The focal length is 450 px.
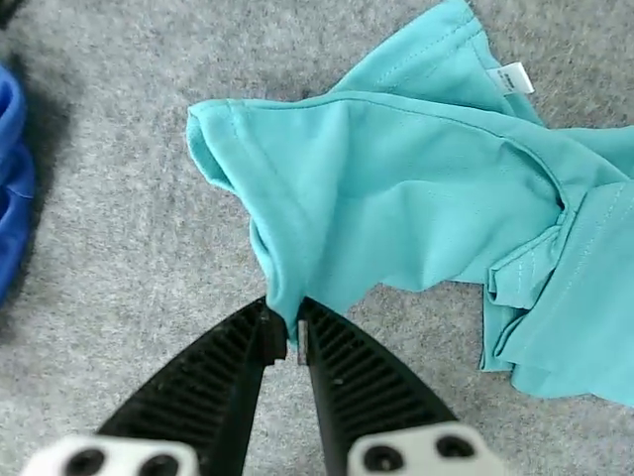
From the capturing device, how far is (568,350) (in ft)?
0.68

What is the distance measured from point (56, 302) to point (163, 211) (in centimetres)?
7.8

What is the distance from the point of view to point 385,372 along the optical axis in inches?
3.85

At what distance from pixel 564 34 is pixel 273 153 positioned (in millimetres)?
132

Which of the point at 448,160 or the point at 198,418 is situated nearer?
the point at 198,418

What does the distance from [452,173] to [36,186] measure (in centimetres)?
18.3

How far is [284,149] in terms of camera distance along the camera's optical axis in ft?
0.51

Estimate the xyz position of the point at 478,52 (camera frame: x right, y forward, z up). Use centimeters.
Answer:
(6.4, 16.5, 6.6)

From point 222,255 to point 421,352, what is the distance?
0.390ft

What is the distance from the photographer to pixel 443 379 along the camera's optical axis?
251 millimetres

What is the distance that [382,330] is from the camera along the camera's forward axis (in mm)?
239

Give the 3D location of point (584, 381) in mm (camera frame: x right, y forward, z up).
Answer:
(134, 215, -71)

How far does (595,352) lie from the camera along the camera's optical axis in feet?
0.67

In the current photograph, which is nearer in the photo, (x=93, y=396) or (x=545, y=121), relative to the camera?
(x=545, y=121)

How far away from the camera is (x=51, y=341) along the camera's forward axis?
0.790ft

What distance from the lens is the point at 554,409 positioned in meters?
0.26

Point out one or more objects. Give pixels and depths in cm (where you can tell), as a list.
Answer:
- blue cloth [11,189]
- teal shirt [396,198]: 16.9 cm
